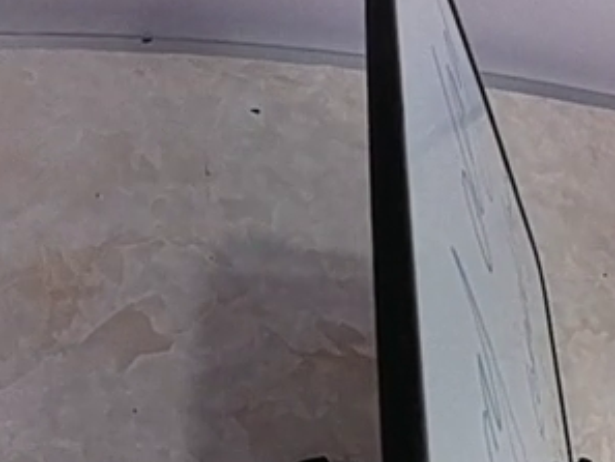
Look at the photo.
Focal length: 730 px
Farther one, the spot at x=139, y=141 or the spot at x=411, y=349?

The spot at x=139, y=141.

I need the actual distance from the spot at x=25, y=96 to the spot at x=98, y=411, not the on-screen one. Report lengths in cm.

19.1 cm.

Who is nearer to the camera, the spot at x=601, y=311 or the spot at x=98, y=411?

The spot at x=98, y=411.

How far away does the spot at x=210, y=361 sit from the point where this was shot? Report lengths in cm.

35.0 cm.

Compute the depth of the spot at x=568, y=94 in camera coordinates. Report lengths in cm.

60.4 cm.

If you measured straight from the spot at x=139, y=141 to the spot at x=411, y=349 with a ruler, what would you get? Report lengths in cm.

33.5 cm.

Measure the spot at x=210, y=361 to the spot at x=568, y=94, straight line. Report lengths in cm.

41.5 cm.

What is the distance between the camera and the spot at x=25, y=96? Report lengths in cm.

40.0 cm.

